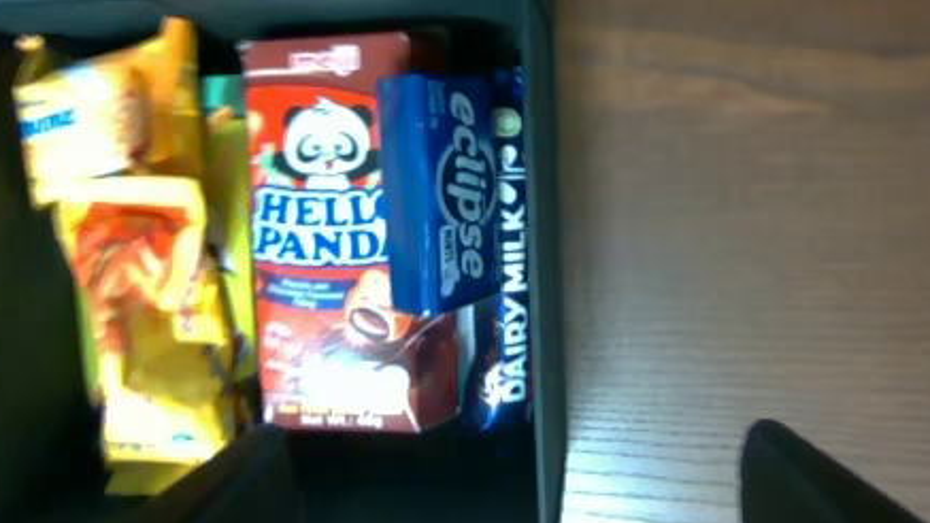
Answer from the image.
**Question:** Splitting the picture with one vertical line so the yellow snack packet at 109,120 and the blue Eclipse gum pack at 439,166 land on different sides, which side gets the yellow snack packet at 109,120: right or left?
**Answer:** Left.

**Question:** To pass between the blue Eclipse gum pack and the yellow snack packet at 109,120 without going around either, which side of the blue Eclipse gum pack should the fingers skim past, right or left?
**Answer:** Left.

